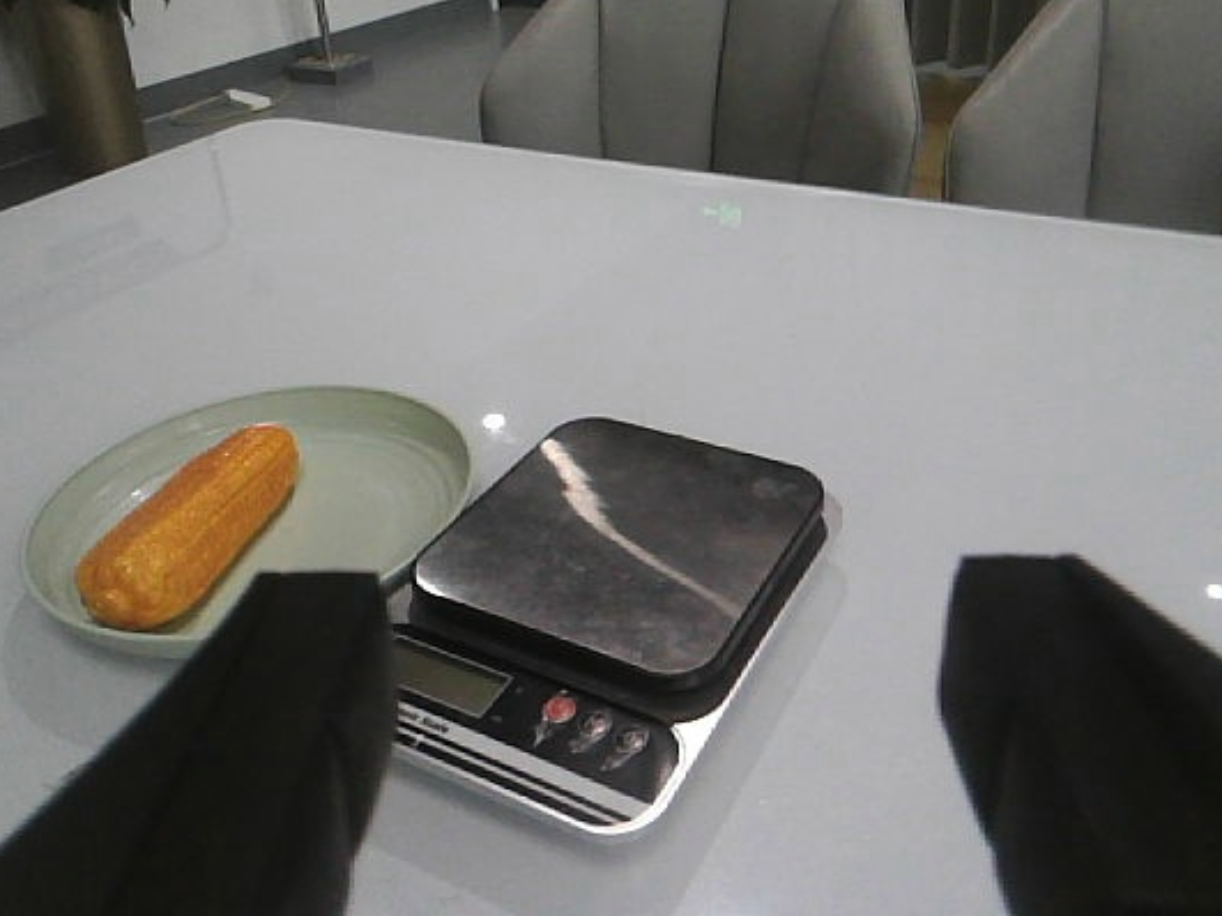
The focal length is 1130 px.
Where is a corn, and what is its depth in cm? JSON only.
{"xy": [171, 548], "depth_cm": 46.9}
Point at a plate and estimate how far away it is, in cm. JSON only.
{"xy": [385, 461], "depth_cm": 57.6}
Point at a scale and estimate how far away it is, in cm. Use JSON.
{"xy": [585, 622], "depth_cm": 41.8}
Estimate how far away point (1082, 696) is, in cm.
9.0
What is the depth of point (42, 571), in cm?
48.9
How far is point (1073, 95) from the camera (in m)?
1.078
